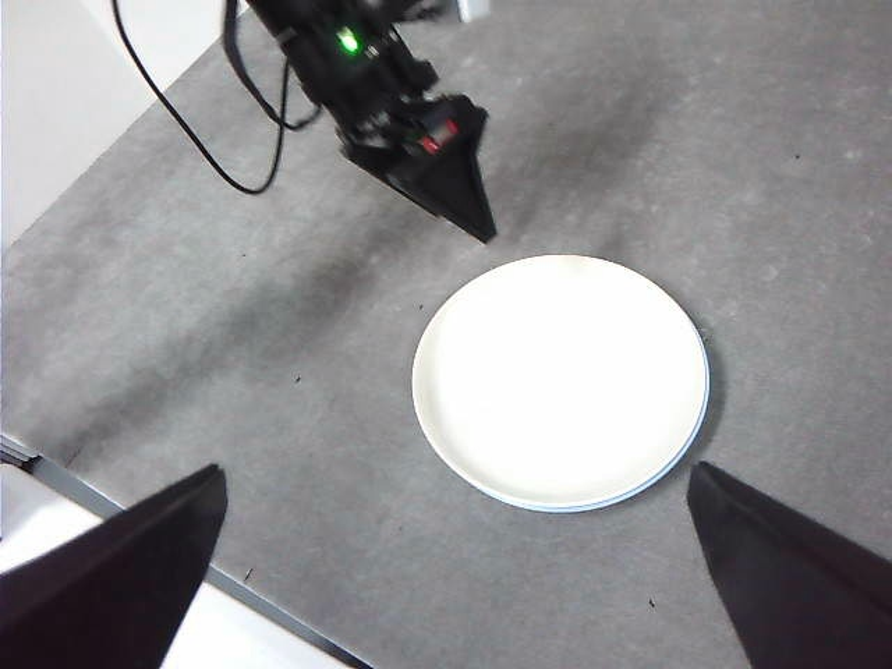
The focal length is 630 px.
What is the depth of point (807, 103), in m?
0.551
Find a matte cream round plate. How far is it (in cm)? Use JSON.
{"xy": [562, 370], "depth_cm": 46.6}
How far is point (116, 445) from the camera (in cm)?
54.2
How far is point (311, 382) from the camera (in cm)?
52.3
